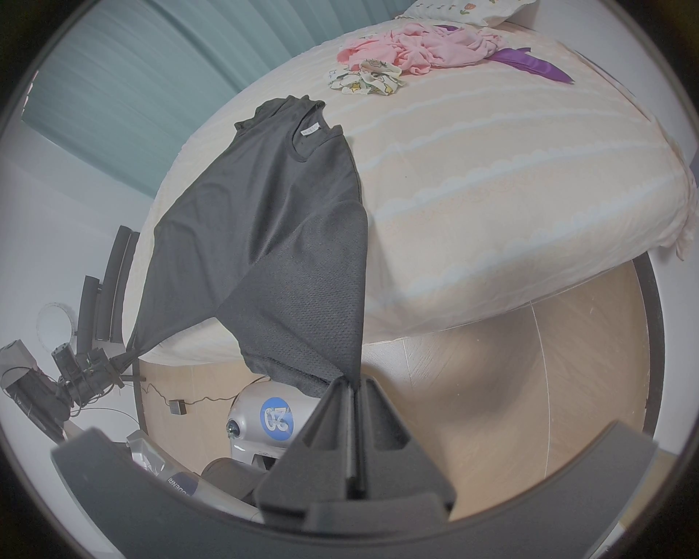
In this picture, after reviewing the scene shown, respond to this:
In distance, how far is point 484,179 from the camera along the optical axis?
0.463ft

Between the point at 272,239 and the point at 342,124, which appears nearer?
the point at 272,239

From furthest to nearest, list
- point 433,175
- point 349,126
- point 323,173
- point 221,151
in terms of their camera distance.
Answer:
1. point 221,151
2. point 349,126
3. point 323,173
4. point 433,175

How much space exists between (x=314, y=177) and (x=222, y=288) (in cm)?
19.0

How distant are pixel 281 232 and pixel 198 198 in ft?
1.12

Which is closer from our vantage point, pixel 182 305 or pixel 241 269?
pixel 241 269

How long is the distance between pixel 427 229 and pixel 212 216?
35.4cm

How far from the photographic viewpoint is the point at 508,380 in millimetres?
382

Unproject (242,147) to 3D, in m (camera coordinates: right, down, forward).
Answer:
(-0.236, -0.292, 0.330)

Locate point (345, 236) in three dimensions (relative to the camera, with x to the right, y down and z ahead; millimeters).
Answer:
(-3, -35, 151)

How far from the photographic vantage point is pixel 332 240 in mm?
152

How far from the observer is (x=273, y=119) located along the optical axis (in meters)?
0.32

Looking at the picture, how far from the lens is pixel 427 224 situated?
154 mm

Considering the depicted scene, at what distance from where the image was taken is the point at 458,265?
0.465 ft

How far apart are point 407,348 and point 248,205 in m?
0.52

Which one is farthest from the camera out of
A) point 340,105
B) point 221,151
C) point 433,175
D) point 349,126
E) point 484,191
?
point 221,151

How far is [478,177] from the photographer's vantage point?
144 mm

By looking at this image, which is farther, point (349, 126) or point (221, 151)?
point (221, 151)

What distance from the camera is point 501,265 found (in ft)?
0.44

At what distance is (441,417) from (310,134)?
2.325 feet

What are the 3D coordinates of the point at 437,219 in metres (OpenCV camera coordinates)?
(0.077, -0.052, 0.151)

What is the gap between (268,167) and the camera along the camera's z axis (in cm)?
25.8

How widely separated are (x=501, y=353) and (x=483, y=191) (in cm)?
49.1
